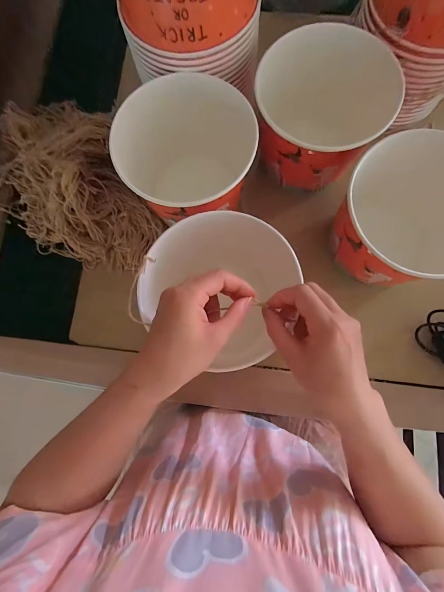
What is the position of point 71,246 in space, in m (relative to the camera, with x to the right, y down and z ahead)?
(-0.214, -0.071, 0.426)

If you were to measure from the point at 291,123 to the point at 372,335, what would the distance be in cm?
35.1

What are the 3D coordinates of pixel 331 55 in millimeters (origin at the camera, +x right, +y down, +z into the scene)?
(137, -301, 376)

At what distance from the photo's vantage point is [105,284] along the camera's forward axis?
45.2cm

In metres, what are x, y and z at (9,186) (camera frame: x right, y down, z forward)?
(-0.321, -0.165, 0.453)

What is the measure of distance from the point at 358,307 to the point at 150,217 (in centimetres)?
33.6

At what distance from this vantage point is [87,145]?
1.284 feet

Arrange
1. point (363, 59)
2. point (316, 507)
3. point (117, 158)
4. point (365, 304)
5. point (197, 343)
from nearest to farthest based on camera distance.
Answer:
point (197, 343)
point (316, 507)
point (117, 158)
point (363, 59)
point (365, 304)

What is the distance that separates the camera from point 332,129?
17.87 inches

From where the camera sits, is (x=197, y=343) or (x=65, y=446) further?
(x=65, y=446)

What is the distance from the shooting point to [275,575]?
221 mm

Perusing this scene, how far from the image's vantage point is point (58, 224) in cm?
40.6

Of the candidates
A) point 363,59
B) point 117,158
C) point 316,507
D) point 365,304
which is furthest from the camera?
point 365,304

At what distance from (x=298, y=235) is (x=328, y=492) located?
34.8 cm

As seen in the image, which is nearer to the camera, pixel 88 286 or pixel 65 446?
pixel 65 446

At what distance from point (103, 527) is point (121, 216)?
14.08 inches

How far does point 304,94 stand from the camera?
43.2 centimetres

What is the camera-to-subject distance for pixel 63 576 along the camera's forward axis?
211mm

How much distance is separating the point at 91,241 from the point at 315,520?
0.414 m

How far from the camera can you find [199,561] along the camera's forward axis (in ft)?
0.731

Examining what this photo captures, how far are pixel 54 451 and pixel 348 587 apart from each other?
26.5 cm

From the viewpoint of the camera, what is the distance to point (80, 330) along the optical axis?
0.439 m
